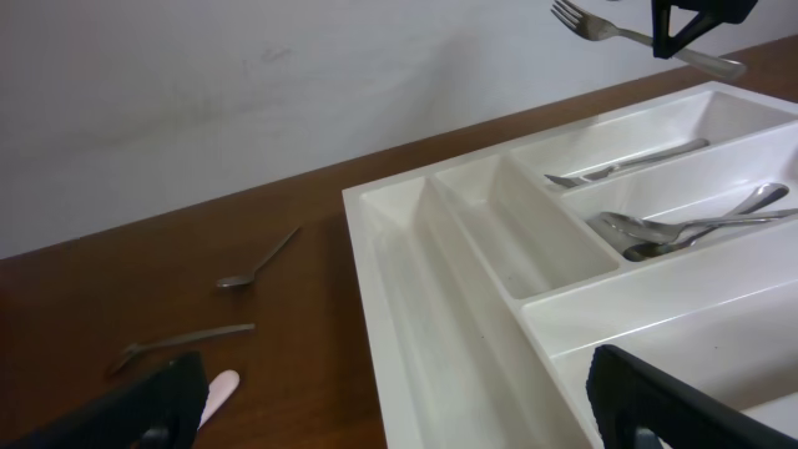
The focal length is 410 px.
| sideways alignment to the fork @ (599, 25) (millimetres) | 185 right |
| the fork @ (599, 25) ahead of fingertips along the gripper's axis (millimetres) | 348 |
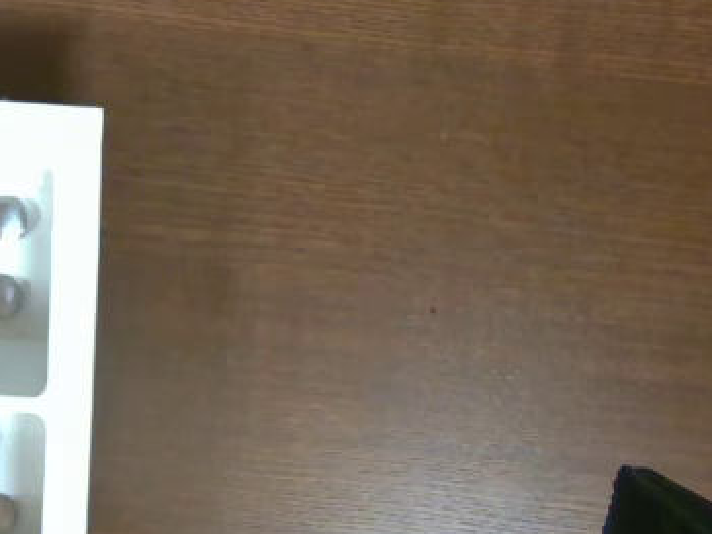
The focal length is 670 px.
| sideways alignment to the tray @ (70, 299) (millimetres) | 87 left |
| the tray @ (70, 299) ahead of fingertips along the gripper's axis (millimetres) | 160 |
